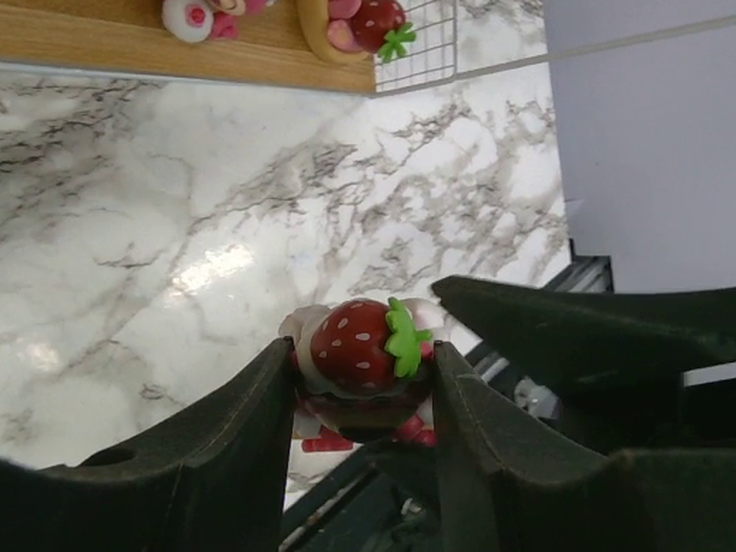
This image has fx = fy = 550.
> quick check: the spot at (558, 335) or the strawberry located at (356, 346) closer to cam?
strawberry located at (356, 346)
